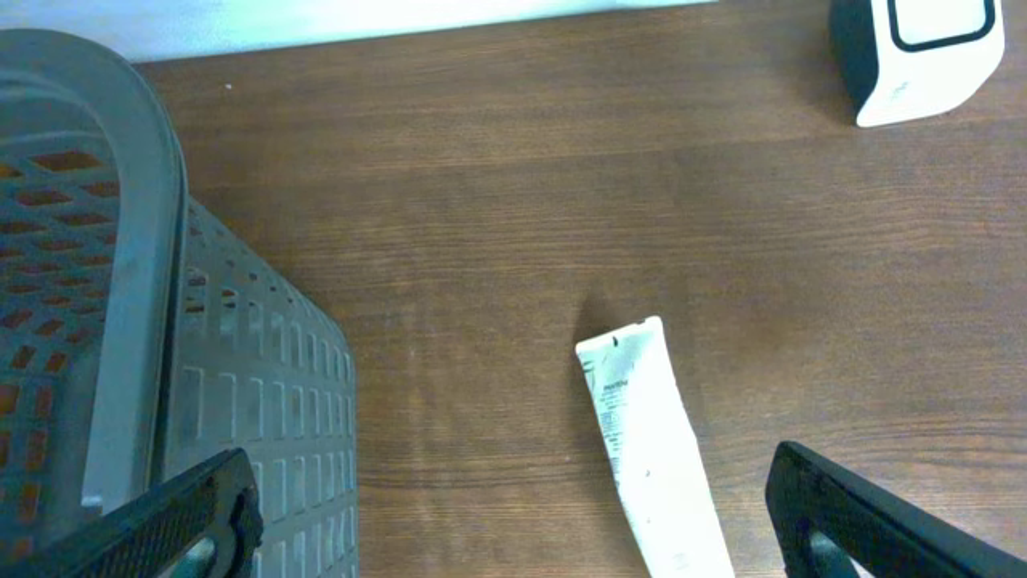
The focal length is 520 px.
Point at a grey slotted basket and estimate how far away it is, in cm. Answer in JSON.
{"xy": [146, 323], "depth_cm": 14.3}
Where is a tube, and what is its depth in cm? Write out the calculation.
Location: (650, 458)
Opposite edges: (612, 470), (698, 445)
Size in the image = √((698 − 612)² + (470 − 445)²) = 90 px
Actual size ≈ 6.3 cm
Depth = focal length × actual size / size in the image = 520 × 6.3 / 90 = 36.4 cm
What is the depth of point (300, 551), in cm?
27.0
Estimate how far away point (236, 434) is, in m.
0.213
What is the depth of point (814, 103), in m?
0.447
